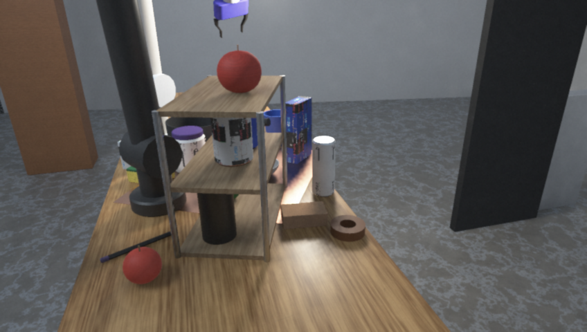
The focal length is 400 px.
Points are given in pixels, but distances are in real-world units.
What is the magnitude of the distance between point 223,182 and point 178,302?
0.203 metres

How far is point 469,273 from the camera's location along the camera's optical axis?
1.693m

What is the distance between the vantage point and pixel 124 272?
63.4cm

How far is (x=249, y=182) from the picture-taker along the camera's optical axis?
2.230ft

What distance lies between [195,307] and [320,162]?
16.46 inches

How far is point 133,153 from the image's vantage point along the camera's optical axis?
2.667ft

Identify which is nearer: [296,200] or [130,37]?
[130,37]

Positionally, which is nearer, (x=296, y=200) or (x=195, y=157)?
(x=195, y=157)

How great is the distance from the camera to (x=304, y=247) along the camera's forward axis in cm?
74.2

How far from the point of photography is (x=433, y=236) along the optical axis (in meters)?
1.957

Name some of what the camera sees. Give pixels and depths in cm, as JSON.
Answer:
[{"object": "can", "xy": [232, 141], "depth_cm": 71.7}, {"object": "mug", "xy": [217, 218], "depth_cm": 71.6}, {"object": "pencil", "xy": [134, 246], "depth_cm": 74.0}, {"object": "box", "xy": [303, 215], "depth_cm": 79.3}]

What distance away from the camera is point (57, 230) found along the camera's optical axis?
2054 millimetres

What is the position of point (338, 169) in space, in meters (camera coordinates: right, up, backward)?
(0.309, -0.026, -2.714)

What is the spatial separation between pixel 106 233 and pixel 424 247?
1485 millimetres

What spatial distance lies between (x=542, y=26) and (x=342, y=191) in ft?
4.227

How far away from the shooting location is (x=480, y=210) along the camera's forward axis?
1.971m

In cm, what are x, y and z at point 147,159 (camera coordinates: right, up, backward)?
(-29.3, 1.3, -79.6)

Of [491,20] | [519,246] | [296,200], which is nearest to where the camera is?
[296,200]
